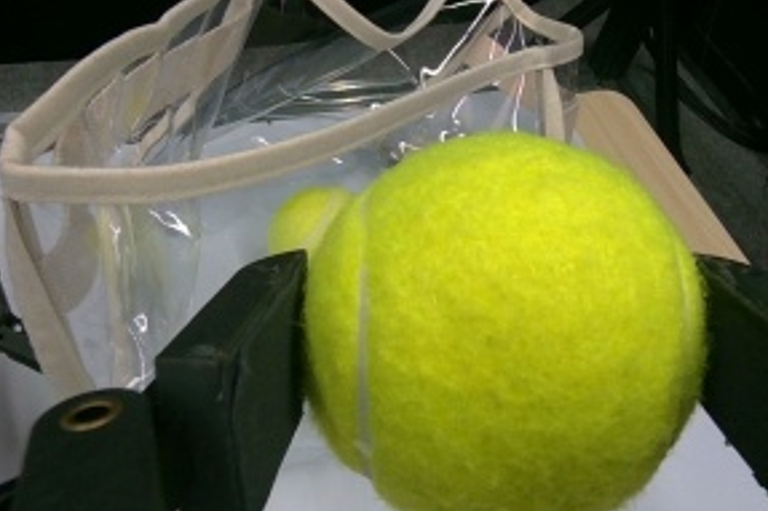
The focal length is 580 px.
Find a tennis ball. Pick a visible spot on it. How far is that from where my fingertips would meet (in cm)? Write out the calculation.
Where the fingertips would meet: pixel (494, 290), depth ≈ 11.2 cm
Tennis ball: pixel (507, 317), depth ≈ 7.0 cm
Forward = object depth − fingertip depth = 7.0 − 11.2 = -4.2 cm
Right of the fingertips ≈ -0.2 cm
Down from the fingertips ≈ 0.1 cm
Distance = √(forward² + right² + down²) = √((-4.2)² + (-0.2)² + 0.1²) = 4.2 cm
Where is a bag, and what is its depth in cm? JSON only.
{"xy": [255, 100], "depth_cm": 37.7}
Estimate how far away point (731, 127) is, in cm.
152.9
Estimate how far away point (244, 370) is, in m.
0.07
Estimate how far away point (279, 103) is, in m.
0.37
